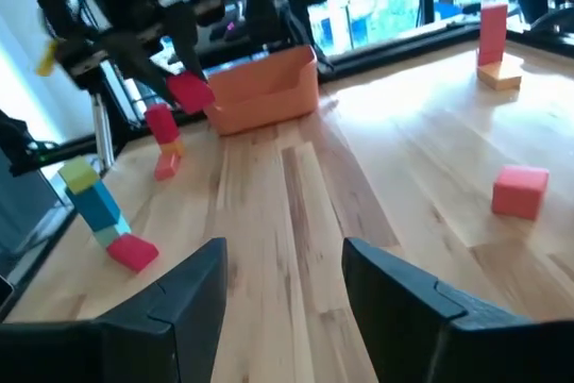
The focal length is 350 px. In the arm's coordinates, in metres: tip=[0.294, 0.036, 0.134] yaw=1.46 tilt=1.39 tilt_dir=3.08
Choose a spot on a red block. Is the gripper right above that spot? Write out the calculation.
Red block: pixel (521, 182)
Spot straight below the gripper: below the image
Gap right in the image ≈ 0.169 m
Gap up in the image ≈ 0.148 m
Image right, in the arm's axes = (cos(yaw), sin(yaw)) = (cos(1.46), sin(1.46)) = (0.111, 0.994)
Image up, in the arm's axes = (-sin(yaw), cos(yaw)) = (-0.994, 0.111)
Move = gap right · image right + gap up · image up = 0.169 · (0.111, 0.994) + 0.148 · (-0.994, 0.111) = (-0.128, 0.184) m
Target = tip + move = (0.294, 0.036) + (-0.128, 0.184) = (0.166, 0.220) m
Distance to move = √((-0.128)² + 0.184²) = 0.224 m
Lined up (within 0.02 m)? 0.224 ≥ 0.02, so no
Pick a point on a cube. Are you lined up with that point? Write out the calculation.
Cube: pixel (94, 201)
Spot straight below the gripper: below the image
Gap right in the image ≈ -0.218 m
Gap up in the image ≈ 0.230 m
Image right, in the arm's axes = (cos(yaw), sin(yaw)) = (cos(1.46), sin(1.46)) = (0.111, 0.994)
Image up, in the arm's axes = (-sin(yaw), cos(yaw)) = (-0.994, 0.111)
Move = gap right · image right + gap up · image up = -0.218 · (0.111, 0.994) + 0.230 · (-0.994, 0.111) = (-0.253, -0.191) m
Target = tip + move = (0.294, 0.036) + (-0.253, -0.191) = (0.041, -0.155) m
Distance to move = √((-0.253)² + (-0.191)²) = 0.317 m
Lined up (within 0.02 m)? 0.317 ≥ 0.02, so no
